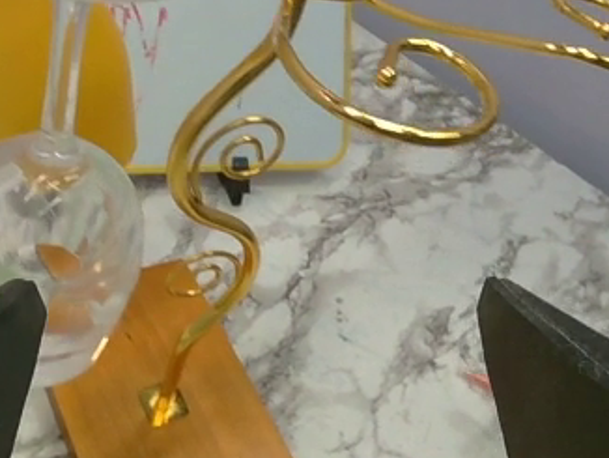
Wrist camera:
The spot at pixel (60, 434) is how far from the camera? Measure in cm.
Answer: 44.4 cm
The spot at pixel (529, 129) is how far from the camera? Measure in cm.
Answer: 87.4 cm
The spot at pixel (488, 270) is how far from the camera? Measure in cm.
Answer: 66.1 cm
